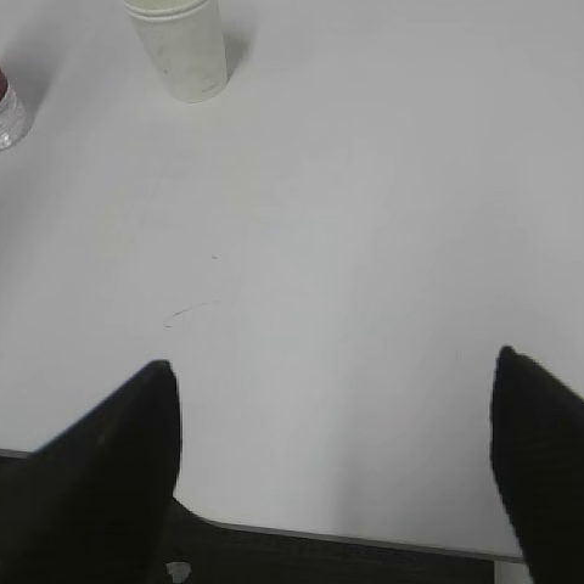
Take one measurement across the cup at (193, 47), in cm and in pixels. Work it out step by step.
True span ≈ 6.0 cm
Opposite edges: (147, 52), (225, 45)
Apparent span = √((225 − 147)² + (52 − 45)²) = 78 px
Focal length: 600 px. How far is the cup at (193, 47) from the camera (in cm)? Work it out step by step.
Depth = focal length × true span ÷ apparent span = 600 × 6.0 ÷ 78 = 46.2 cm
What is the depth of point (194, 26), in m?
0.45
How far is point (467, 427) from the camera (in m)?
0.33
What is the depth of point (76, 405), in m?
0.35
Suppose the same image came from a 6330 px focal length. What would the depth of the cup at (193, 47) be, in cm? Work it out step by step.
Depth = focal length × true span ÷ apparent span = 6330 × 6.0 ÷ 78 = 486.9 cm
